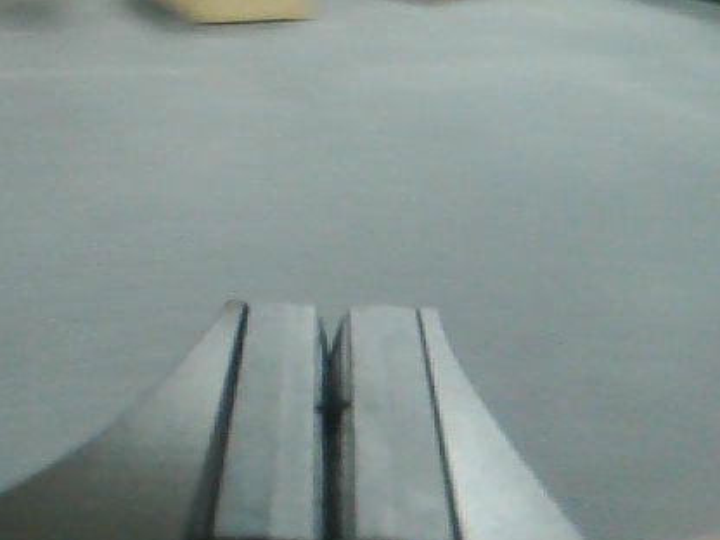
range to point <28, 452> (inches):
11
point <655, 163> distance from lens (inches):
22
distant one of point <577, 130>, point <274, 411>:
point <577, 130>
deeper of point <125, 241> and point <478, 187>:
point <478, 187>
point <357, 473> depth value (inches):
3
